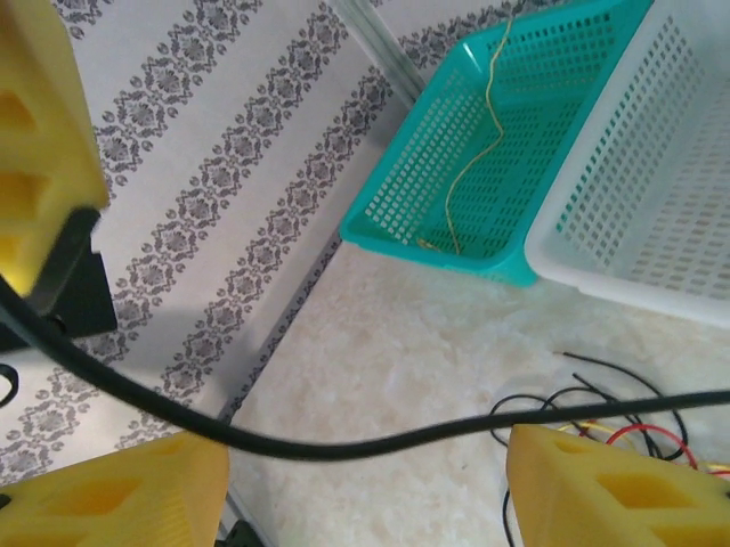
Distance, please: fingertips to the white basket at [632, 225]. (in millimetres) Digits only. 420
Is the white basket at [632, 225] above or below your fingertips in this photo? above
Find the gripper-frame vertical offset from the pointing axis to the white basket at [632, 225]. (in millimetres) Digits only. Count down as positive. 65
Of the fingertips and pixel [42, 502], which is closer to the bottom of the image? pixel [42, 502]
